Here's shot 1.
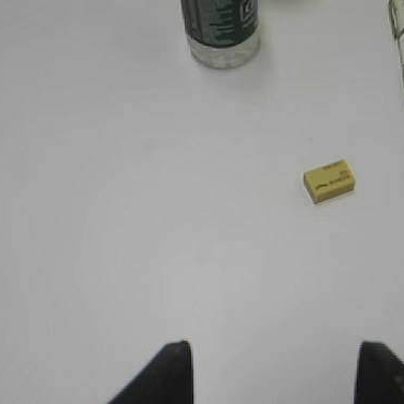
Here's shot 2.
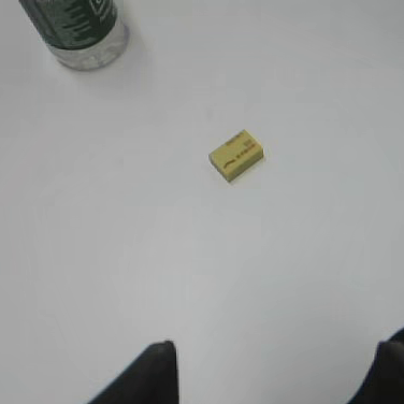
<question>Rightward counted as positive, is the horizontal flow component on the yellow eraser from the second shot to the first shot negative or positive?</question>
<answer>positive</answer>
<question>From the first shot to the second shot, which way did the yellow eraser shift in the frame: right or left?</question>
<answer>left</answer>
